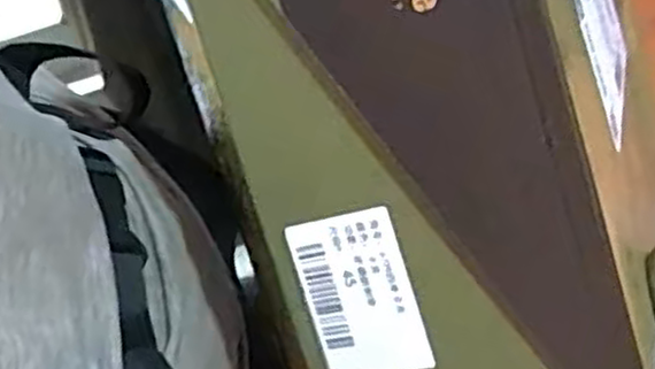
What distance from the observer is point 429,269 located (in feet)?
1.017

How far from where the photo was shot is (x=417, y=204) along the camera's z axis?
0.305 m

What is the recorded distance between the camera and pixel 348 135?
31.0cm

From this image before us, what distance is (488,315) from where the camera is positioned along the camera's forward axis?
12.03 inches

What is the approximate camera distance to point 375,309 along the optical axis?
0.324m

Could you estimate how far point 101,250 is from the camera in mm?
334

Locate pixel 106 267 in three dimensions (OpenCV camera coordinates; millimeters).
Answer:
(-87, 33, 335)

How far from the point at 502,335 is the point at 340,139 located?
0.092 m

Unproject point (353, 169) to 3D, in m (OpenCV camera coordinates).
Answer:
(0.010, -0.006, 0.312)

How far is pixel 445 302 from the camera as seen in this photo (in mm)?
312

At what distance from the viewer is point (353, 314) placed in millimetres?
328

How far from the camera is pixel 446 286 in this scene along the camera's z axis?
31.0 centimetres

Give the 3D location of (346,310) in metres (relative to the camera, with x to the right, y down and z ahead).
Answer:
(0.007, 0.049, 0.329)
